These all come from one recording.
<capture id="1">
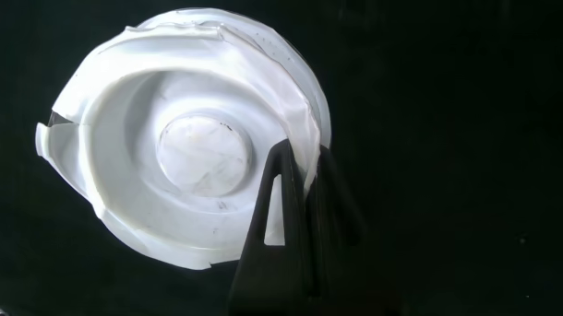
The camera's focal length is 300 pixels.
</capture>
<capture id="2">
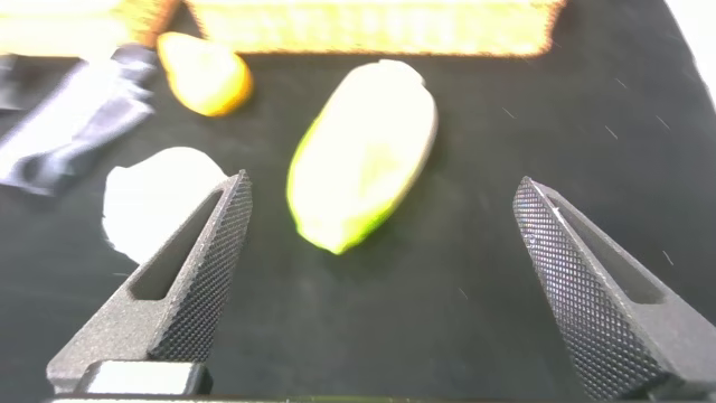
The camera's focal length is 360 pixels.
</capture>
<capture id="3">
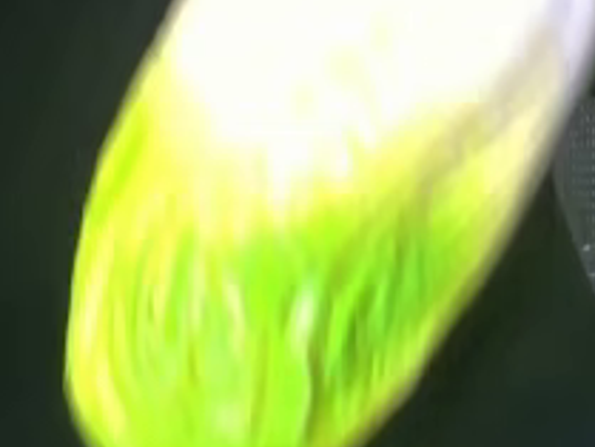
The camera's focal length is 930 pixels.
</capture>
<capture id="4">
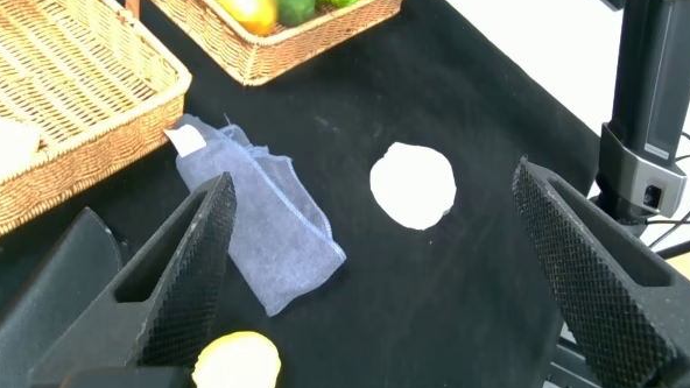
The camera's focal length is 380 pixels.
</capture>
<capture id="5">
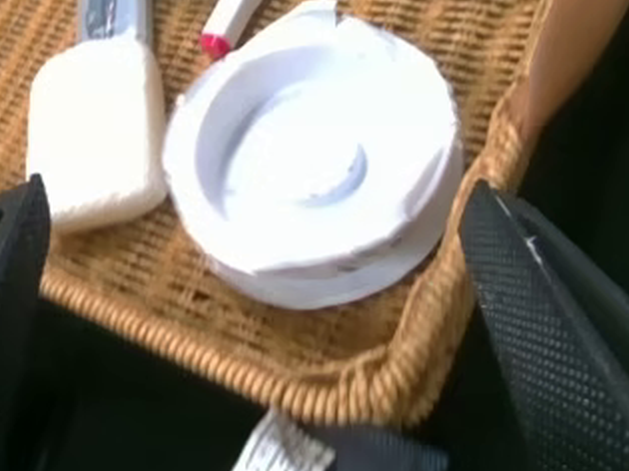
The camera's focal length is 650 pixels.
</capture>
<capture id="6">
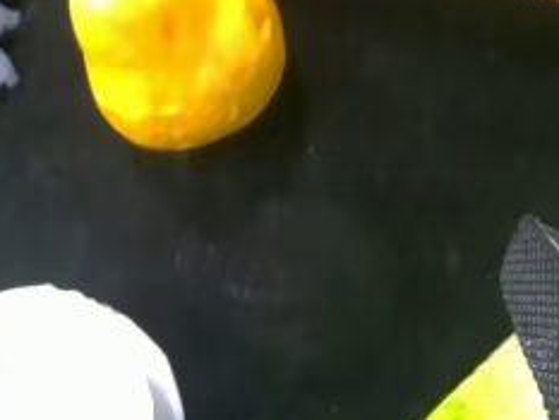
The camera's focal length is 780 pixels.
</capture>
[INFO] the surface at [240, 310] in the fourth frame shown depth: 12.6 inches.
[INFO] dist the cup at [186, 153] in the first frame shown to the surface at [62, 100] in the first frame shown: 2.0 inches.
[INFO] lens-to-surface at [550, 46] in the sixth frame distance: 11.7 inches.
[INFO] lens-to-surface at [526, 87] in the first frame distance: 5.6 inches.
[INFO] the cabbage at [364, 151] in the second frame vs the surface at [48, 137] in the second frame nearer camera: The cabbage at [364, 151] in the second frame.
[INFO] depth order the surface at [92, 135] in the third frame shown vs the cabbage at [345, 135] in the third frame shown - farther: The surface at [92, 135] in the third frame shown.
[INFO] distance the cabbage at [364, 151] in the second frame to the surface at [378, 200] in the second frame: 1.5 inches.
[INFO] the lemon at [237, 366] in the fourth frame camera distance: 10.2 inches.
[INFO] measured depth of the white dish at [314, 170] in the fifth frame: 8.4 inches.
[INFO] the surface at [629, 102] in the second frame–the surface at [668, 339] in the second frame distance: 13.6 inches.
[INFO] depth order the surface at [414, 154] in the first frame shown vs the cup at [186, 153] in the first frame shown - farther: The surface at [414, 154] in the first frame shown.
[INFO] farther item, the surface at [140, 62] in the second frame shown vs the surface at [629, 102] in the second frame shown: The surface at [140, 62] in the second frame shown.
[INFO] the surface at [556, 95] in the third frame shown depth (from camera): 7.6 inches.
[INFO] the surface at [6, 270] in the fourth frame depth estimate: 10.8 inches.
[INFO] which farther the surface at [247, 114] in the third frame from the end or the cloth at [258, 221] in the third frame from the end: The surface at [247, 114] in the third frame from the end.
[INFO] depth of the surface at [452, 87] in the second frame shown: 14.6 inches.
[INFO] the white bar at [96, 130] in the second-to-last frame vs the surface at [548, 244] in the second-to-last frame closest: The surface at [548, 244] in the second-to-last frame.
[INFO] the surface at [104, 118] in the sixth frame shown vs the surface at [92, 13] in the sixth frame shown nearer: The surface at [92, 13] in the sixth frame shown.
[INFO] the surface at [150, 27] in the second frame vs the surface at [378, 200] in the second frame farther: The surface at [150, 27] in the second frame.
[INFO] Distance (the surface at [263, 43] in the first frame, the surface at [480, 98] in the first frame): 4.3 inches.
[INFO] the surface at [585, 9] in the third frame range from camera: 7.5 inches.
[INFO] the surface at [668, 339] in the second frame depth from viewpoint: 2.8 inches.
